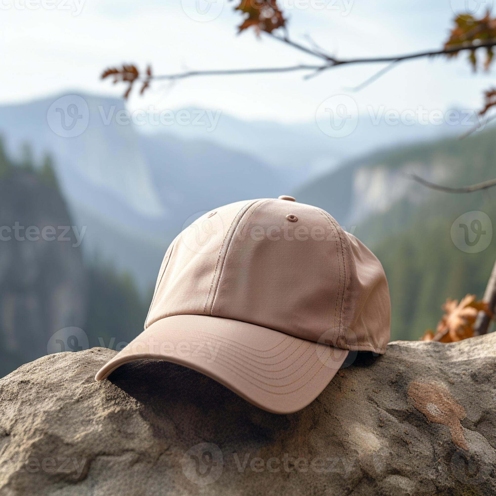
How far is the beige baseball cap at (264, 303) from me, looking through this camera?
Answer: 50.1 cm
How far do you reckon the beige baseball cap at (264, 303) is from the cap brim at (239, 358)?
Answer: 6.1 cm
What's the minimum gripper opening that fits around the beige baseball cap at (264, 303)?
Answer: 16.2 cm
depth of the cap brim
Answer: 45.4 cm
